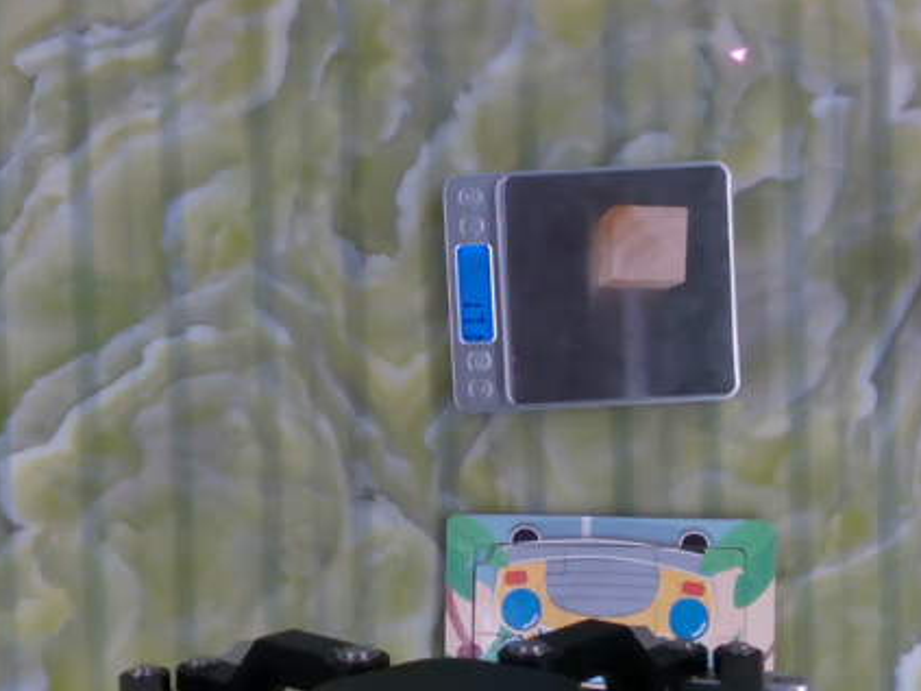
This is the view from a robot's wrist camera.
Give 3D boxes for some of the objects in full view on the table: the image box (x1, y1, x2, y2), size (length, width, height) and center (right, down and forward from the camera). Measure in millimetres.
1. digital kitchen scale: [444, 161, 740, 412], [126, 104, 46], [58, -25, 426] mm

